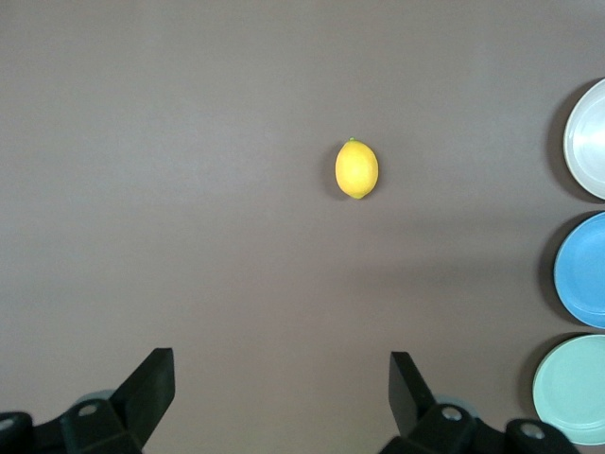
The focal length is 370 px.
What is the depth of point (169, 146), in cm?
59.4
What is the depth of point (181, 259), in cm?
61.5
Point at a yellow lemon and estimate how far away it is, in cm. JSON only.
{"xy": [356, 168], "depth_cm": 55.2}
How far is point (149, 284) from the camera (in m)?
0.621
